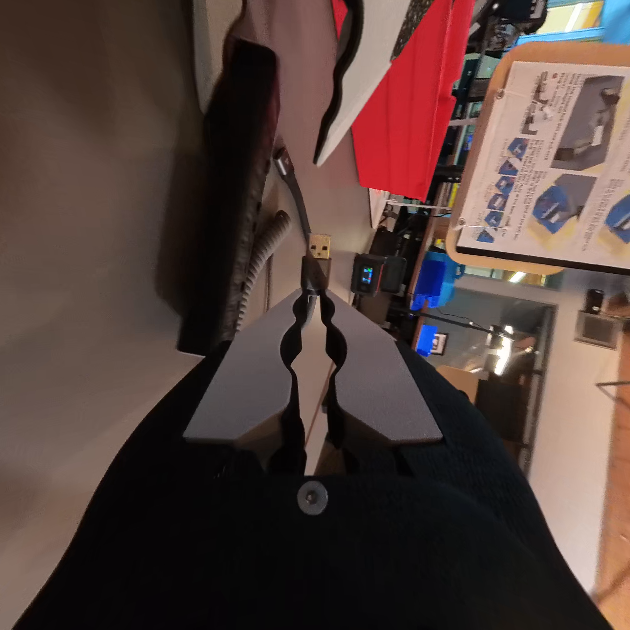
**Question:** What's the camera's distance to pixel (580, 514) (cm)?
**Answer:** 280.6 cm

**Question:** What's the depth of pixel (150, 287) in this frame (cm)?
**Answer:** 15.1 cm

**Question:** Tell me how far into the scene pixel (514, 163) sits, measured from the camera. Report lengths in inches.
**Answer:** 17.8 in

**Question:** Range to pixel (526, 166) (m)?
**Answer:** 0.451 m

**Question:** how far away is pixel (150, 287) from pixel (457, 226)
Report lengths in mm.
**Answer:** 514 mm

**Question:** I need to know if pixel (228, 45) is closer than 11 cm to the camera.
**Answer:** no

